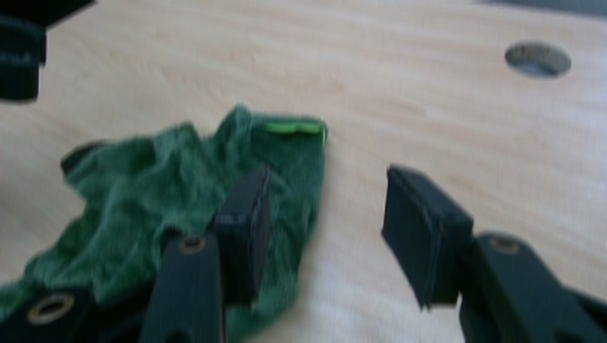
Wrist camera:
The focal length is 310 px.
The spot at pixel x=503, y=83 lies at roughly 253 mm from the camera.
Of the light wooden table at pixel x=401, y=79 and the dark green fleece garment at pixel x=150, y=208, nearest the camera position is the dark green fleece garment.
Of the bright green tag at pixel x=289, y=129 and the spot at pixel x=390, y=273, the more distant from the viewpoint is the bright green tag at pixel x=289, y=129.
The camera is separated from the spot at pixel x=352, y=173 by 217 mm.
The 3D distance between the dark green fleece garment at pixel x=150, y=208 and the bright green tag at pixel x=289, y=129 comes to 101 mm.
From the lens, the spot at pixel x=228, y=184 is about 202 mm away.
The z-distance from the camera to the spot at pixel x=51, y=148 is 270 mm.
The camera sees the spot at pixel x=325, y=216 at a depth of 199 mm.
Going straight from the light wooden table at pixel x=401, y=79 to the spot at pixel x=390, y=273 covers 172 mm.
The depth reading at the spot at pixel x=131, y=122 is 278 mm.
